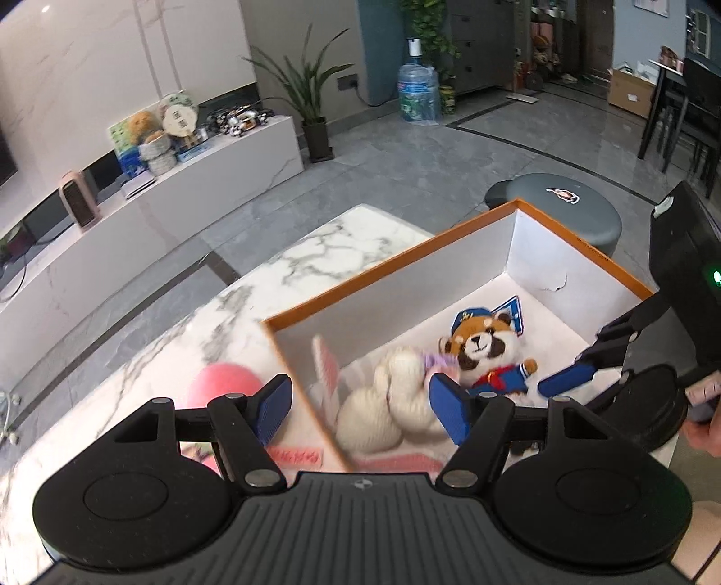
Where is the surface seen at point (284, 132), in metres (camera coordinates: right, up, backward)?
(-0.366, 0.790, -1.402)

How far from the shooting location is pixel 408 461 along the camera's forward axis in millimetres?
256

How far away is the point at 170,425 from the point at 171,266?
1.37 meters

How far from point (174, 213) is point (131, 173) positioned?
33.3 centimetres

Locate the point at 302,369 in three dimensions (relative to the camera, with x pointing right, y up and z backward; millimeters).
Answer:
(-55, -63, -300)

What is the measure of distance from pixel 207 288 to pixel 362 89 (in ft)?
5.42

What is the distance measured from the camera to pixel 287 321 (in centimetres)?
25.8

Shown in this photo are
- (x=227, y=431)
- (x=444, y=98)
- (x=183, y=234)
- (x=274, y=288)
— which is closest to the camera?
(x=227, y=431)

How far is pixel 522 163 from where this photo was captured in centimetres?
147.7

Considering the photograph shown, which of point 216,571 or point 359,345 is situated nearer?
point 216,571

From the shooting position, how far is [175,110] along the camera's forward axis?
112.6 centimetres

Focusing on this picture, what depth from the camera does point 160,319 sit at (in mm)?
1022

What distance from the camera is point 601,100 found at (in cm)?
266.8

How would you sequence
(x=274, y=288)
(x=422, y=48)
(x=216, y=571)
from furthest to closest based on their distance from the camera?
(x=422, y=48), (x=274, y=288), (x=216, y=571)

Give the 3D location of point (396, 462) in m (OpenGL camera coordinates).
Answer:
(0.028, -0.135, -0.255)

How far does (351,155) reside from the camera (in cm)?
167.1

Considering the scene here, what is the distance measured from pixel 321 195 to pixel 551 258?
1225mm

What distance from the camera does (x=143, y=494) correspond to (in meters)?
0.05

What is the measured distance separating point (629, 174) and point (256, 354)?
2108 millimetres

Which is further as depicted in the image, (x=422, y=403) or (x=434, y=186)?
(x=434, y=186)

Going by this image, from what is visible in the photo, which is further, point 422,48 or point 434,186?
point 422,48

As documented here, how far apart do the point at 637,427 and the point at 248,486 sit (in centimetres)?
15.2

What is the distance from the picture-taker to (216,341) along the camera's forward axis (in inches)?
15.51
